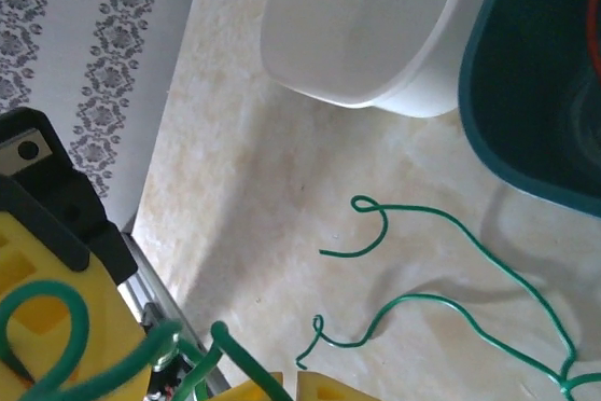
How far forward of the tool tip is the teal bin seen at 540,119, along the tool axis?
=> 11.7 centimeters
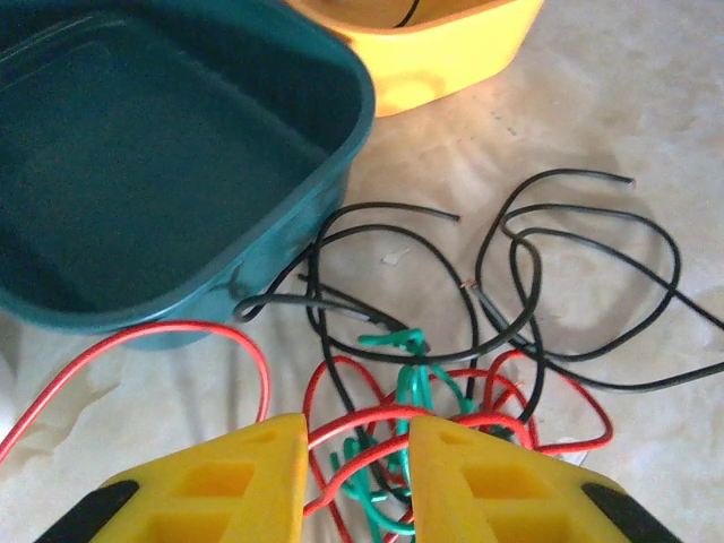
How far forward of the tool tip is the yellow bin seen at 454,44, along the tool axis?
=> 17.7 centimeters
